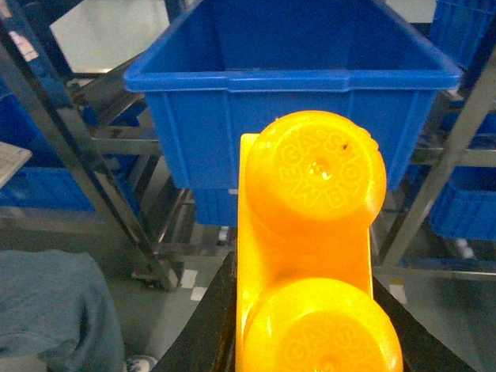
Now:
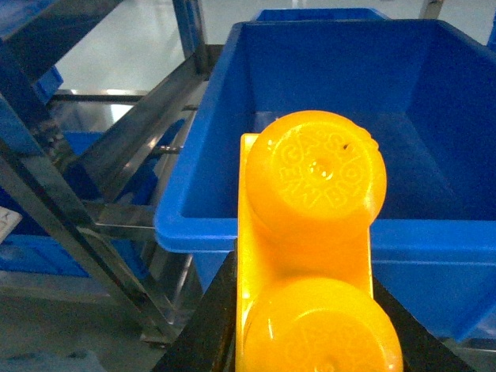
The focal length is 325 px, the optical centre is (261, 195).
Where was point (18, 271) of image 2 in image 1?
[27, 206]
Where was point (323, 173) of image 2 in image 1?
moved
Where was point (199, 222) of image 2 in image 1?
[153, 72]
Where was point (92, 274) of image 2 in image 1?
[90, 196]
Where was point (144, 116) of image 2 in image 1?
hidden
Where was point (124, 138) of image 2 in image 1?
[115, 85]
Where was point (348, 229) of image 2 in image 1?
on the gripper
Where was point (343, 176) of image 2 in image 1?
moved
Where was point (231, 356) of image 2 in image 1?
on the gripper
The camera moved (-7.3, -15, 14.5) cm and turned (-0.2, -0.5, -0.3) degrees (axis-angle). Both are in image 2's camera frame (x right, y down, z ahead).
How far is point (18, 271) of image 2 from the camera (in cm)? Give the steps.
Same point in image 1: (27, 206)
Lens distortion: small
Without the rotation = (27, 206) rotated by (0.2, 0.5, 0.3) degrees = (31, 204)
Shift in y = 204 − 271 = -67 px
Pixels from centre = 204 − 195 = 9 px
Depth = (focal length × move down − pixels from centre × move ahead) ÷ shift = (325 × (-15) − 9 × 14.5) ÷ (-67) = (-4875 − 130.5) ÷ (-67) = -5005.5 ÷ (-67) = 74.7 cm
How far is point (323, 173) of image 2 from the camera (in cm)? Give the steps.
Same point in image 1: it moved, so can't triangulate
Estimated depth ≈ 6.0 cm
